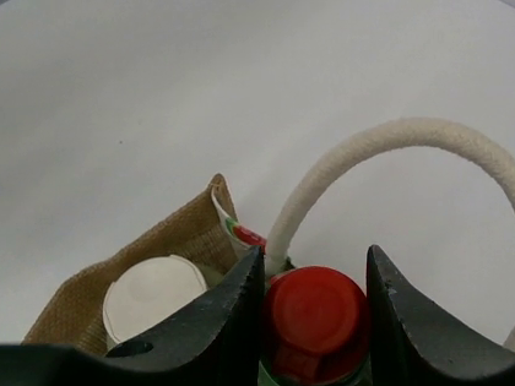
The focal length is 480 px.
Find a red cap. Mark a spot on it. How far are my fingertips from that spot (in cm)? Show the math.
Where the fingertips would meet: pixel (317, 255), depth ≈ 14.9 cm
Red cap: pixel (318, 321), depth ≈ 11.6 cm
Ahead = object depth - fingertip depth = 11.6 - 14.9 = -3.3 cm
Right of the fingertips ≈ 0.1 cm
Down from the fingertips ≈ 1.2 cm
Total distance = sqrt(ahead^2 + right^2 + down^2) = sqrt((-3.3)^2 + 0.1^2 + 1.2^2) = 3.5 cm
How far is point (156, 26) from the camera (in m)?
0.541
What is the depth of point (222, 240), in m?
0.283
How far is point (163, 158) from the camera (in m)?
0.446
